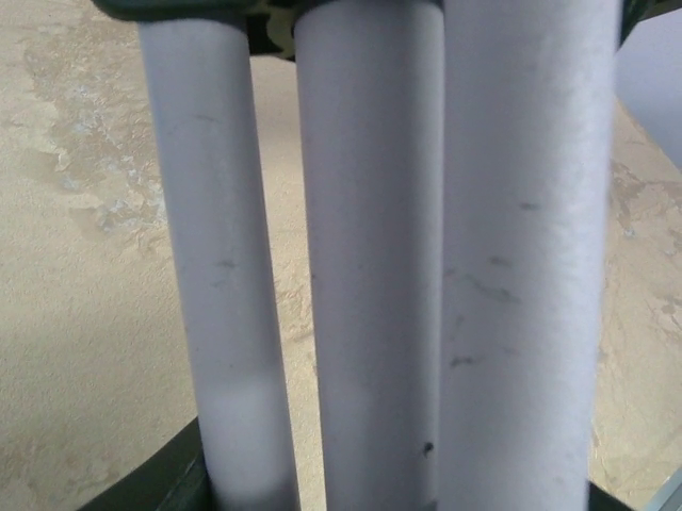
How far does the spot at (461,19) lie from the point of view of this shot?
~4.4 centimeters
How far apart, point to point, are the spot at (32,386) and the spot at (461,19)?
~21.1 centimeters
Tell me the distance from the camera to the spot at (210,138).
~5.5 centimeters
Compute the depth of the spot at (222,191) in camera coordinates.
~5.6 centimeters
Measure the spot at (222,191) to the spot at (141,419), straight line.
~16.8 centimeters
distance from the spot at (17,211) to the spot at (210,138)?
~20.9 centimeters
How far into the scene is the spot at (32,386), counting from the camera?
~17.5 centimeters
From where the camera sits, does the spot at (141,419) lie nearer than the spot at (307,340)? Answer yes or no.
yes
